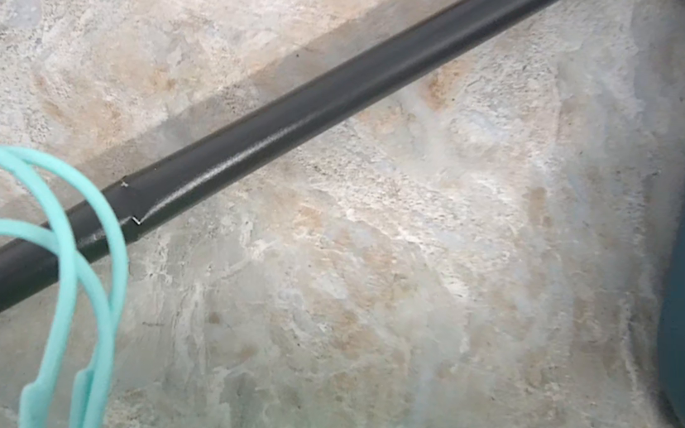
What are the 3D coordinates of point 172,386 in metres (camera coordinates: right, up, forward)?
(-0.065, -0.061, 0.204)

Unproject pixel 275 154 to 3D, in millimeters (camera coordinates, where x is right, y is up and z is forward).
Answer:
(-26, 21, 211)

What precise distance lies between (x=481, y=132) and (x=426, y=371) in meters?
0.100

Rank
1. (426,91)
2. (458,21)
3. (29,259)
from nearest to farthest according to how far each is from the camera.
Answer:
(29,259)
(458,21)
(426,91)

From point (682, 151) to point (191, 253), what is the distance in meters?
0.223

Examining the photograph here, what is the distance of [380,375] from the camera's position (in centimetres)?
23.0

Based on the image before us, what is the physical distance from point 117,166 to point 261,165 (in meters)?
0.060

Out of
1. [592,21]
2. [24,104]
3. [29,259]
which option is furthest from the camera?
[592,21]

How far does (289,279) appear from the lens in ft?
0.742

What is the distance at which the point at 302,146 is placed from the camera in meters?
0.239

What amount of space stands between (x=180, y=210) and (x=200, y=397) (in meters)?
0.067

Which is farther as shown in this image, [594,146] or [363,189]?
[594,146]

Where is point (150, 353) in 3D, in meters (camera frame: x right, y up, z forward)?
(-0.073, -0.050, 0.203)

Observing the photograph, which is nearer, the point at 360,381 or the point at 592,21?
the point at 360,381

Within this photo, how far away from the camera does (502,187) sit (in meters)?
0.263

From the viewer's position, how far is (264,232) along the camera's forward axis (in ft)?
0.743

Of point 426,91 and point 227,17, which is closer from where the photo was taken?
point 227,17

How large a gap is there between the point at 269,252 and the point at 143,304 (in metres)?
0.054

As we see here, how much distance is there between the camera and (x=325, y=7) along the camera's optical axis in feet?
0.840

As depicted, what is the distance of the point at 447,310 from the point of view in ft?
0.801

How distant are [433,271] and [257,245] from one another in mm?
73

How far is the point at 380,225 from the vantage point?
0.243 metres

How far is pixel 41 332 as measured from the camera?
0.191 meters
